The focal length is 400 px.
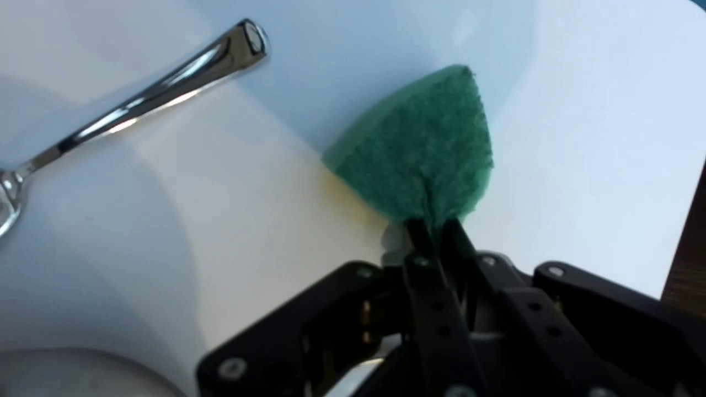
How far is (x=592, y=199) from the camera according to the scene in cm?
19.6

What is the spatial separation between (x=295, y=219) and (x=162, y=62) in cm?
8.3

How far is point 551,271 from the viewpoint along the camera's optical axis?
119 mm

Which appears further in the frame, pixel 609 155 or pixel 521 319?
pixel 609 155

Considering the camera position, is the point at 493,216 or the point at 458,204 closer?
the point at 458,204

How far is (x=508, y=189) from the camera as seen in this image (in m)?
0.190

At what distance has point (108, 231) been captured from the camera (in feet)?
0.569

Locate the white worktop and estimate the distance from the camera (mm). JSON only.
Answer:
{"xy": [595, 154], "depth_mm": 191}

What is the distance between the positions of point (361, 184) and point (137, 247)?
0.101 meters

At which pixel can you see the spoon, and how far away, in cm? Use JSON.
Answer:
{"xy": [138, 106], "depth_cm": 16.3}

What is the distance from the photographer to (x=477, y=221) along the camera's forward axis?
0.192 metres

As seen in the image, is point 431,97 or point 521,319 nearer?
point 521,319

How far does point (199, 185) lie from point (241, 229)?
0.085 ft

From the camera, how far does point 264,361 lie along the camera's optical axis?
86 millimetres

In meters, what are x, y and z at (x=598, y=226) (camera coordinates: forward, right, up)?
(0.199, 0.119, -0.013)

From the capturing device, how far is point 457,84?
16.6cm

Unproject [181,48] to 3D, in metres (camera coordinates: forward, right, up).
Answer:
(0.162, -0.070, 0.061)

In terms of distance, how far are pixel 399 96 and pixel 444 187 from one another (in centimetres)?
4.3

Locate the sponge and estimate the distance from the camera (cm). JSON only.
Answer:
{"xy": [424, 138], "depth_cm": 16.7}

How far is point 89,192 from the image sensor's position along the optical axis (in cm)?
16.9
